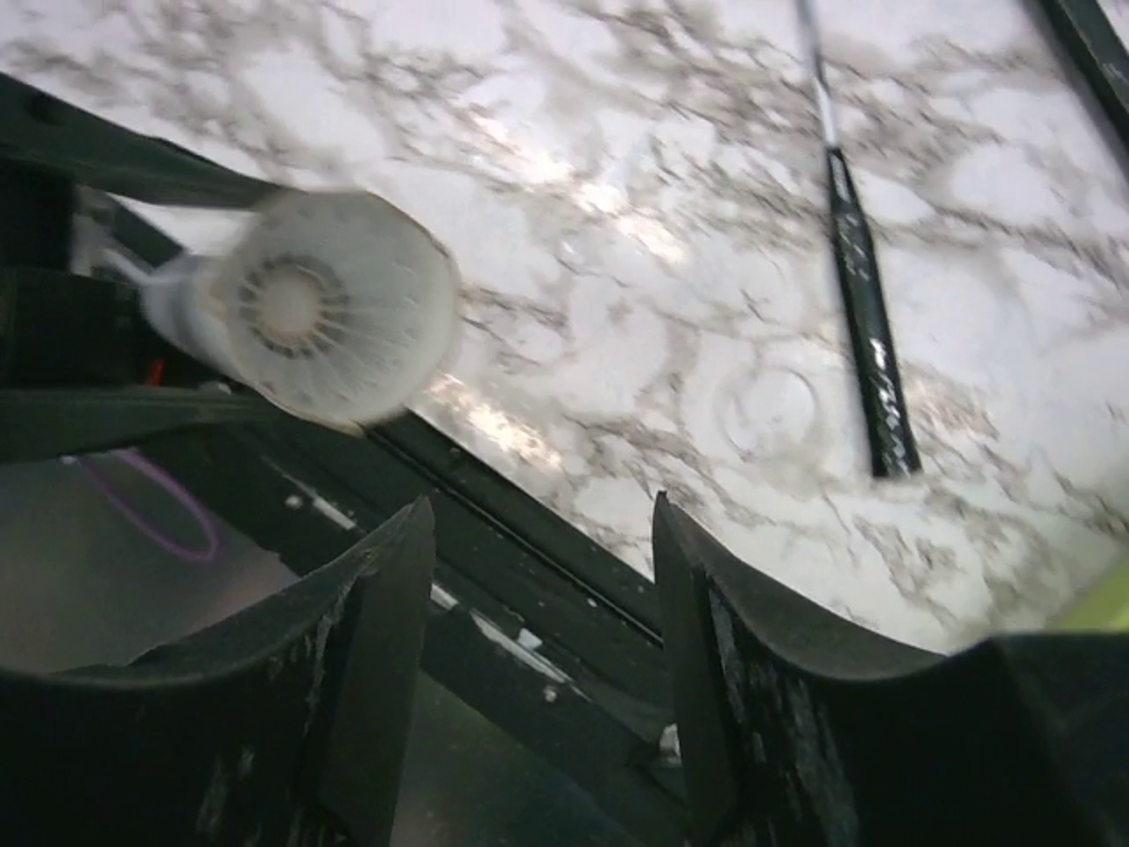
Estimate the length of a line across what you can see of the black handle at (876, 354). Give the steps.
Actual span ≈ 20.2 cm
Opposite edges: (840, 151), (898, 476)
Span in pixels = √((898 - 840)² + (476 - 151)²) = 330 px
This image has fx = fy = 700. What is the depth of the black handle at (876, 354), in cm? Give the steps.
Distance from the camera = focal length · actual span / span in pixels = 700 · 20.2 / 330 = 42.8 cm
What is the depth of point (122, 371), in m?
0.250
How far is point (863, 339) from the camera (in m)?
0.423
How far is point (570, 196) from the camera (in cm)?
47.0
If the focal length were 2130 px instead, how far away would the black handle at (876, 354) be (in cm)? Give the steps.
Distance from the camera = focal length · actual span / span in pixels = 2130 · 20.2 / 330 = 130.4 cm
